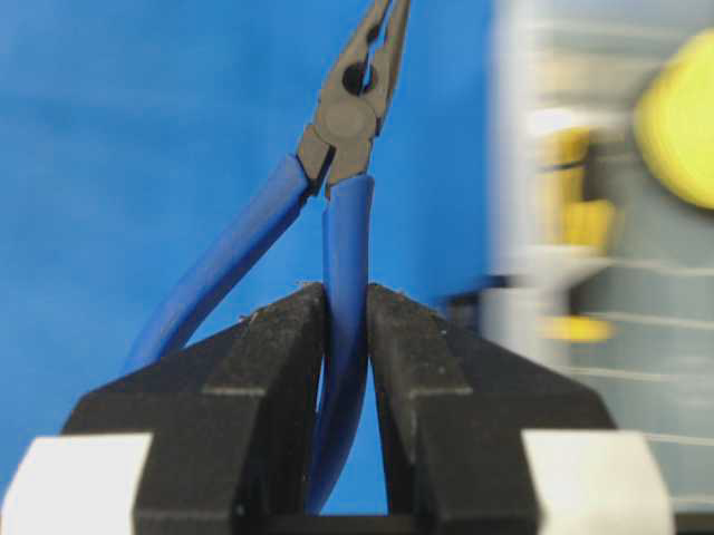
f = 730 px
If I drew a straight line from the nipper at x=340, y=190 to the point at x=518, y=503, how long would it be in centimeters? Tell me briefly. The distance of the nipper at x=340, y=190 from the point at x=518, y=503 is about 7.9 cm.
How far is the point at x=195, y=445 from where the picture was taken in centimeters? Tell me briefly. In this image, the depth of the point at x=195, y=445 is roughly 7.9 cm.
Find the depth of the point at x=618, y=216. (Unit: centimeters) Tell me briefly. The camera is separated from the point at x=618, y=216 by 30.2 cm.
